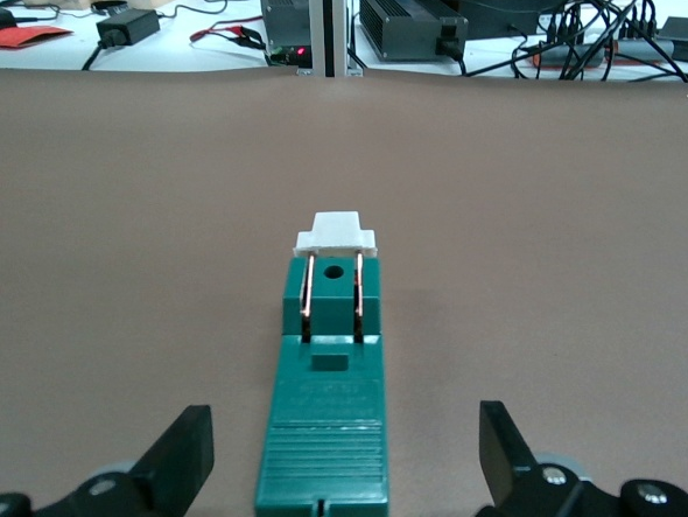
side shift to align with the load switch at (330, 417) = Left 0.6 cm
